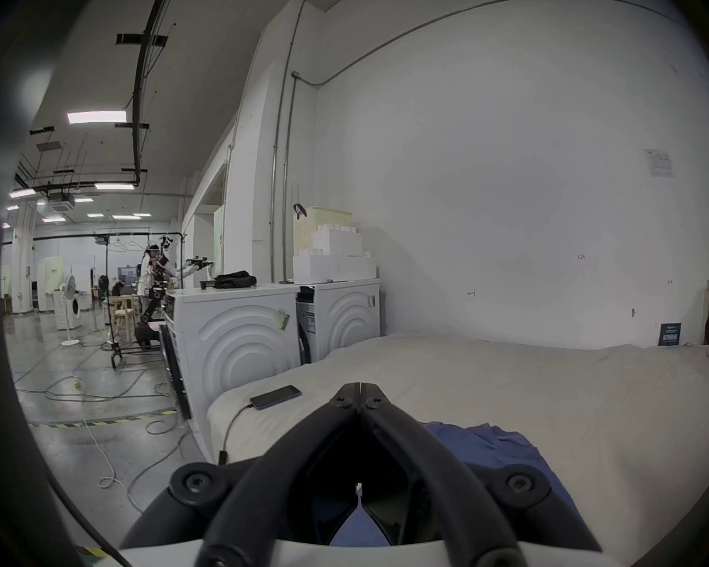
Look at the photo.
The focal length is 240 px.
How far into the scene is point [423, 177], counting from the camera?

Close to 1.443 metres.

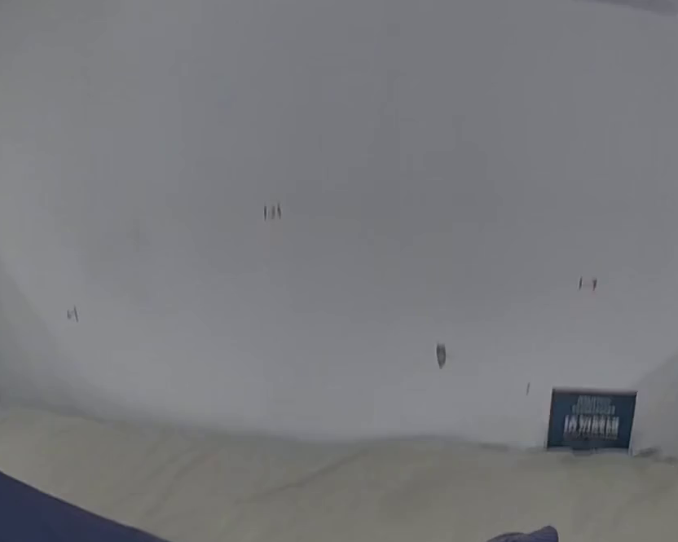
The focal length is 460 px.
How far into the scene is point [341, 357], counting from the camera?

Close to 0.934 metres.

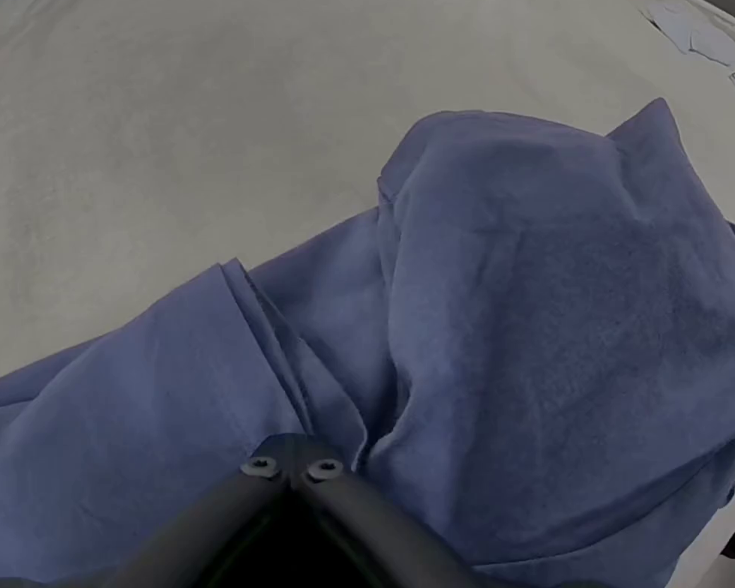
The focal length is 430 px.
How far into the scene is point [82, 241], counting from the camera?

Close to 0.161 metres.

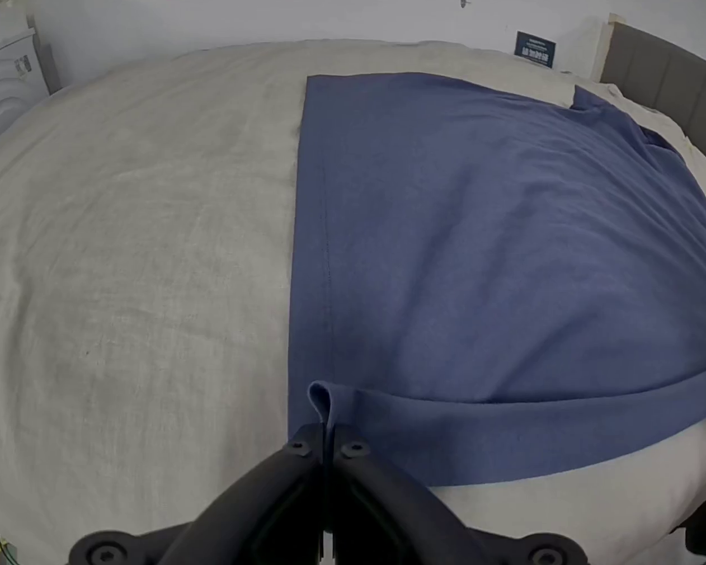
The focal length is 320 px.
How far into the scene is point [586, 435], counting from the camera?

Close to 0.112 metres.

